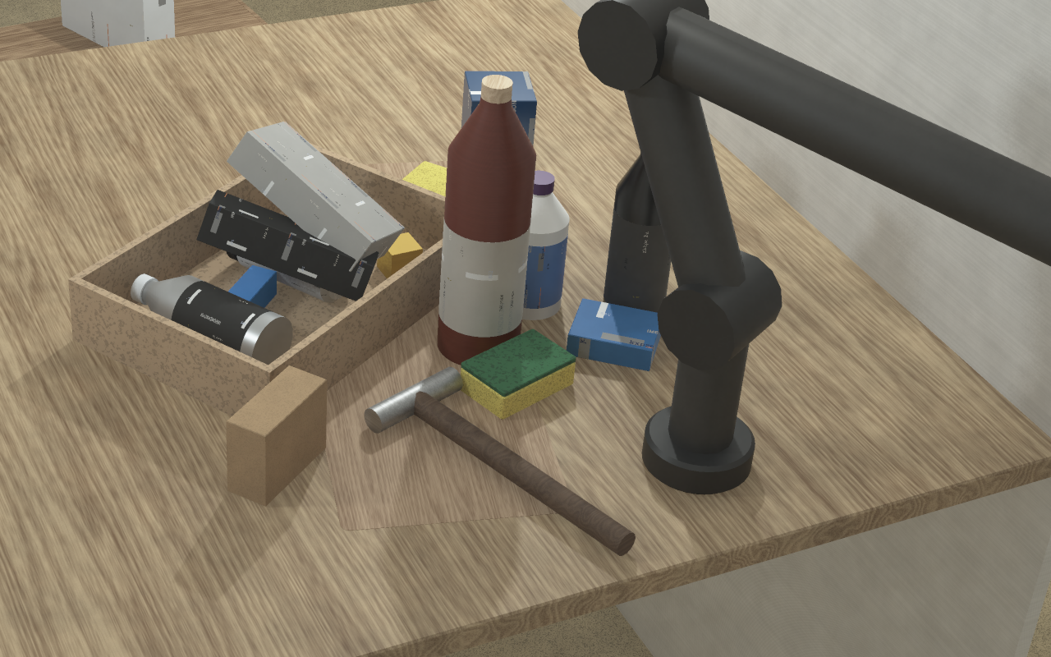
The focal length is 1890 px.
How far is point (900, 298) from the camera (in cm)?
212.8
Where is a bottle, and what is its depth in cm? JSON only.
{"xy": [217, 314], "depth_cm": 190.2}
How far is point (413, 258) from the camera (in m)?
2.076
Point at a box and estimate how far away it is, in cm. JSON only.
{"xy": [314, 191], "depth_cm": 194.9}
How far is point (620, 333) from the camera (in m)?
1.992
